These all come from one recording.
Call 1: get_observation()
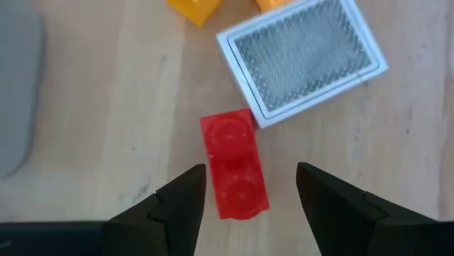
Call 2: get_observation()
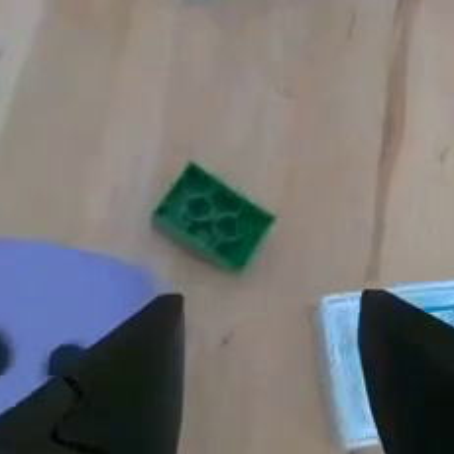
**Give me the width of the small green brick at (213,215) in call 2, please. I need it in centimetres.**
4.7

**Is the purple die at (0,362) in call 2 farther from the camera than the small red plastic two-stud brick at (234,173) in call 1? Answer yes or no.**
yes

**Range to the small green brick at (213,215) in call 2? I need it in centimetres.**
28.9

